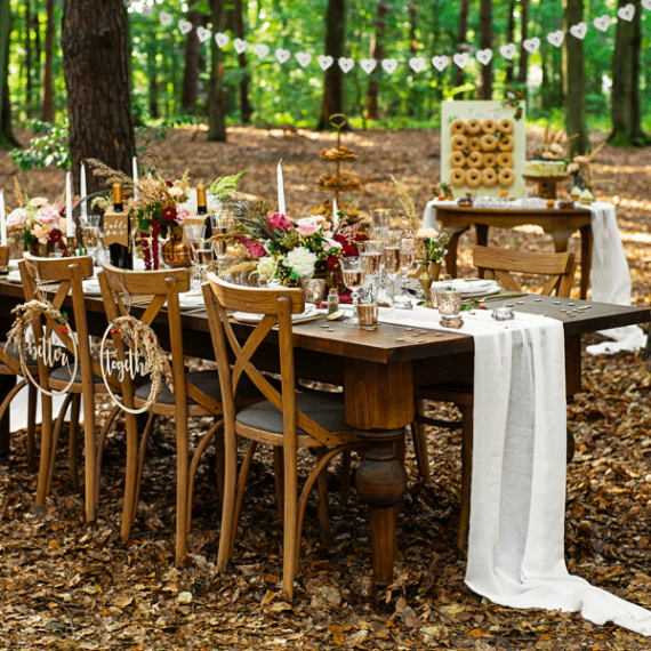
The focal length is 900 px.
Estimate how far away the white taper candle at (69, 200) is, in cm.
416.6
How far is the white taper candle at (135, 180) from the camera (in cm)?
403.9
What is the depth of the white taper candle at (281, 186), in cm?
359.1
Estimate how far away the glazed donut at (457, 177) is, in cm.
692.2
